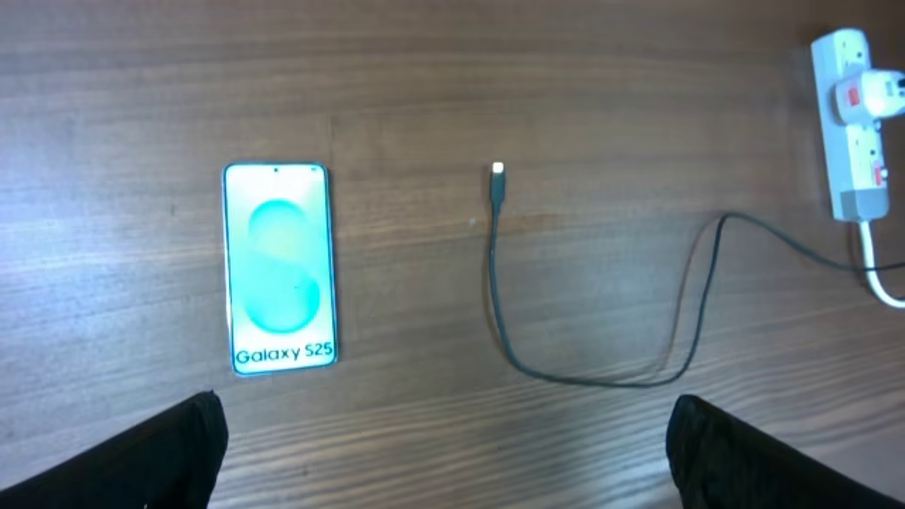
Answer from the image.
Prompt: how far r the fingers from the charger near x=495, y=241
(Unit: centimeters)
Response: 28.7 centimeters.

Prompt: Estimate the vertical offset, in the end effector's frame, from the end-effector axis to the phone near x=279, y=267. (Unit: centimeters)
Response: Down by 7.6 centimeters.

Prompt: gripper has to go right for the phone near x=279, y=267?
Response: Nope.

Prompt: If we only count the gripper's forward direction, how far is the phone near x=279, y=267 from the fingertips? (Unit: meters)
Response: 0.211 meters.

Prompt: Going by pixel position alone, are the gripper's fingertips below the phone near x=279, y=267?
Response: Yep.

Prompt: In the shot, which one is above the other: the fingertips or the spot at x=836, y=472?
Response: The fingertips.

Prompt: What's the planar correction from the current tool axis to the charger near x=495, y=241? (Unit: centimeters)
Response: Right by 3.5 centimeters, then down by 8.3 centimeters.

